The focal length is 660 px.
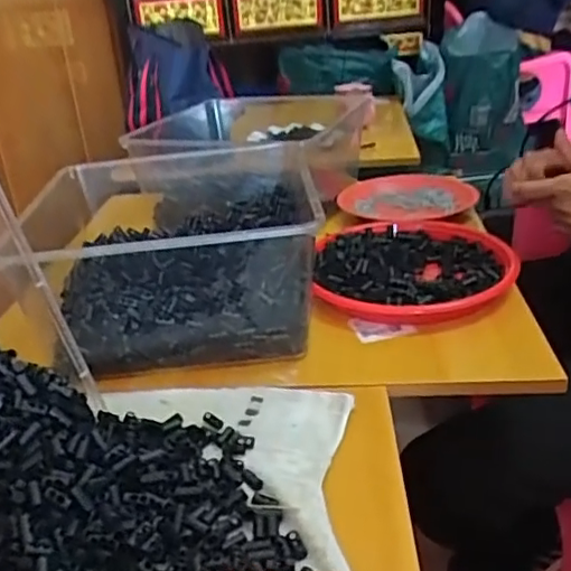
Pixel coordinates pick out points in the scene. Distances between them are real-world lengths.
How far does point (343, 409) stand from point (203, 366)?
0.505 ft

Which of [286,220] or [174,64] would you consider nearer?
[286,220]

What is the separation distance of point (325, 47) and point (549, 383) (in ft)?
5.806

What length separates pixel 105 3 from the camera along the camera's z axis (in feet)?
5.878

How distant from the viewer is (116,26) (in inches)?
73.34

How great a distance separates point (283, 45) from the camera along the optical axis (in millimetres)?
2048

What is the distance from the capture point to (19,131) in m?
1.555

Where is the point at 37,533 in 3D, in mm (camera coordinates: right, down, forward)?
(-149, 149, 387)

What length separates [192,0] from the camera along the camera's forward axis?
1810mm

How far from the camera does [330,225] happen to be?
2.993 ft

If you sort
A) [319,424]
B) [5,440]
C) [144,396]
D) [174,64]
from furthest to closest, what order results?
[174,64] → [144,396] → [319,424] → [5,440]

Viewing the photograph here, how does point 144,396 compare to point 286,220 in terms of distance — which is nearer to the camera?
point 144,396

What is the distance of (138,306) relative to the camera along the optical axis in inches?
24.19

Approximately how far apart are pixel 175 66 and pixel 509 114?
0.988 meters

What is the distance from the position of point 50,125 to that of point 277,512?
53.61 inches

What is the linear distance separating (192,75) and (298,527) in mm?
901

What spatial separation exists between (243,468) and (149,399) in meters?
0.135

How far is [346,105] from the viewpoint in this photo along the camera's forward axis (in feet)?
4.793

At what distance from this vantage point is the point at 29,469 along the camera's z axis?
417mm

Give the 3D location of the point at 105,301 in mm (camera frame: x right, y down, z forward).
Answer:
(-178, 16, 643)

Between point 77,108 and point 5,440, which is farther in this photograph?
point 77,108

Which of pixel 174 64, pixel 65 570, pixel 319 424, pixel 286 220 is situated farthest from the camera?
pixel 174 64

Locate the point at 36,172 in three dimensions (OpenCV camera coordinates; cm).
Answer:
(-61.8, -27.9, 160.9)
